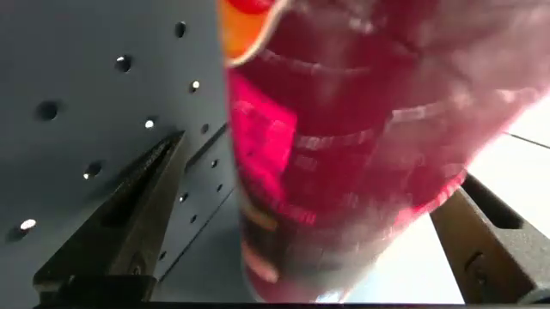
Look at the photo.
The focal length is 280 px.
<question>What's the z-distance of the spot at pixel (59, 48) from the camera?
(1) 2.6 inches
(2) 1.5 inches</question>
<answer>(1) 2.6 inches</answer>
<question>What's the straight distance from the spot at pixel (62, 148) over to the spot at pixel (97, 47)?</question>
<answer>1.2 inches</answer>
<question>Please compute the straight-line distance between the spot at pixel (18, 27) and the spot at pixel (59, 48).</question>
<answer>0.3 inches</answer>
<question>please estimate depth for the spot at pixel (56, 84)
(1) 5.9 inches
(2) 12.9 inches
(3) 2.7 inches</question>
<answer>(3) 2.7 inches</answer>
<question>What's the range from the camera to the spot at pixel (62, 148)?
(1) 7.8 inches
(2) 3.1 inches
(3) 4.9 inches</question>
<answer>(2) 3.1 inches</answer>
<question>Say the depth of the spot at pixel (30, 106).
(1) 1.4 inches
(2) 2.6 inches
(3) 4.9 inches
(4) 9.0 inches</question>
<answer>(2) 2.6 inches</answer>
<question>Quick one: depth of the spot at pixel (51, 51)?
(1) 0.9 inches
(2) 2.6 inches
(3) 1.5 inches</question>
<answer>(2) 2.6 inches</answer>
